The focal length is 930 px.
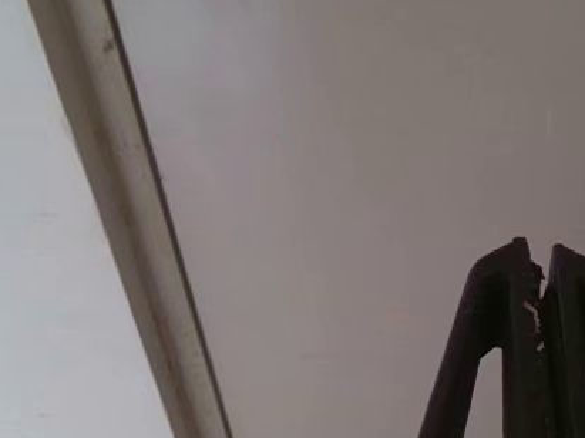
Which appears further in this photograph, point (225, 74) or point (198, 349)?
point (198, 349)

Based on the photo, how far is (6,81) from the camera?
58.6 cm

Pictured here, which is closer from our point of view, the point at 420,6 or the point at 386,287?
the point at 420,6

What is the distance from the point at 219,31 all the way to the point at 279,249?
0.535 ft

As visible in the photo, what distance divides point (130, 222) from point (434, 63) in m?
0.240

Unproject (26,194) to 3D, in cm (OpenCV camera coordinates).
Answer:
(-16.6, -1.4, 63.3)

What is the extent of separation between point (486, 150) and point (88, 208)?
0.851ft

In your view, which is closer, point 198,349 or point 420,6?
point 420,6

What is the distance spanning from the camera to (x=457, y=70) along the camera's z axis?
0.572m

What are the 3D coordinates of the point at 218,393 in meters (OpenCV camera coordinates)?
(-0.058, 0.142, 0.762)

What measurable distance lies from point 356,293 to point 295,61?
18.5cm

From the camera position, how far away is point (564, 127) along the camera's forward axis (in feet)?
1.910

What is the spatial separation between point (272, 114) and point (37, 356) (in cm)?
26.6

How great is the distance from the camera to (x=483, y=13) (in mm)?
550

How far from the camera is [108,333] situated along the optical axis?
69.5 cm

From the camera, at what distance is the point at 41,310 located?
27.15 inches

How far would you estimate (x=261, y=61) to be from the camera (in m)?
0.588

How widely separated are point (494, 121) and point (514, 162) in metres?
0.033

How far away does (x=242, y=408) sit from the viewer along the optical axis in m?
0.770

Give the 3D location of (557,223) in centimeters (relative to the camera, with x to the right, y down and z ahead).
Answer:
(18.3, 0.2, 62.4)

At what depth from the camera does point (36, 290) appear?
2.229 feet
